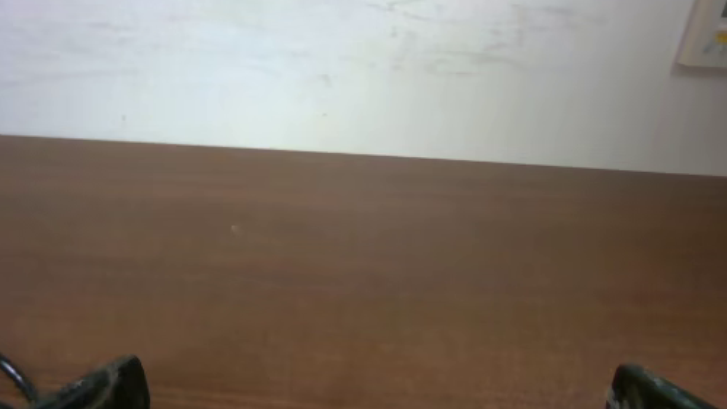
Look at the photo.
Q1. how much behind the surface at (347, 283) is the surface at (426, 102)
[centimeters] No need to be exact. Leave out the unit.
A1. 20

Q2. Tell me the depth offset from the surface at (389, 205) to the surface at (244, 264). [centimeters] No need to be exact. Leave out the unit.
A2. -10

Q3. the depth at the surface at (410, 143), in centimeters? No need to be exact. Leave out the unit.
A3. 62

